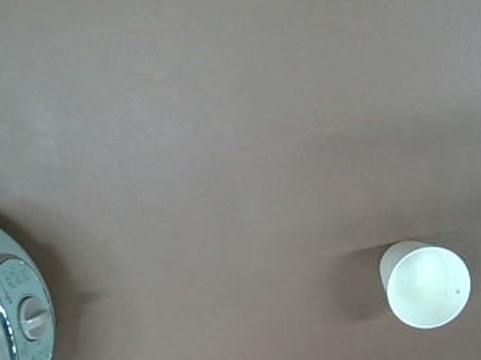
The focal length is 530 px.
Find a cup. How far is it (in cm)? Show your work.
Pixel: (425, 279)
Edge pixels: (383, 284), (470, 284)
Size in pixels = 470 - 383 = 87 px
Actual size ≈ 8.0 cm
Depth = focal length × actual size / size in pixels = 530 × 8.0 / 87 = 48.7 cm
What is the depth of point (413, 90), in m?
0.526
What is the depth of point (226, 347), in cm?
57.9
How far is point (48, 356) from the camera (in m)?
0.520
